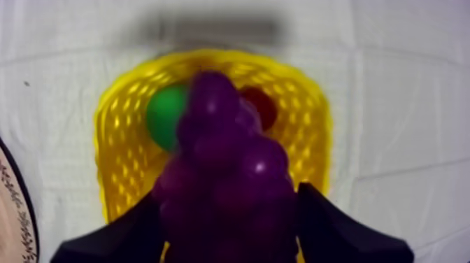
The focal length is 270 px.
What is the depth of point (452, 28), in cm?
33.7
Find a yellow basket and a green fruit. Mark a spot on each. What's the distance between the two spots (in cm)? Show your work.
Yellow basket: at (131, 158), depth ≈ 22.5 cm
Green fruit: at (167, 103), depth ≈ 22.4 cm
Gap across the image ≈ 5.8 cm
Depth gap = 22.5 − 22.4 = 0.1 cm
Straight-line distance = √(gap across the image² + depth gap²) = √(5.8² + 0.1²) = 5.8 cm
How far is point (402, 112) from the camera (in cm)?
33.5
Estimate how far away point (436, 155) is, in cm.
35.9
